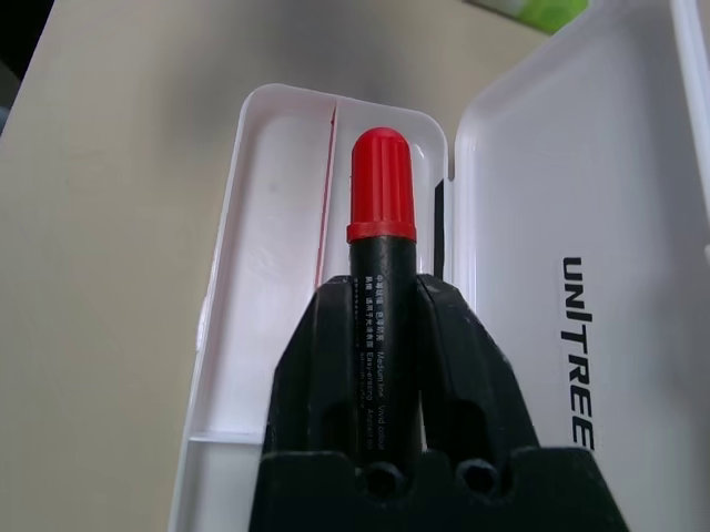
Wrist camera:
Along the viewing direction, how far away is the point at (176, 325)? A rough figure will do. Answer: That's 16 cm.
Estimate depth: the red marker at (382, 188). A rough figure will do. Answer: 11 cm, roughly.
Distance of the point at (163, 266) from the lens? A rough figure will do. Answer: Roughly 16 cm.
distance from camera to the point at (426, 28)? A rough figure will do. Answer: 22 cm or so.
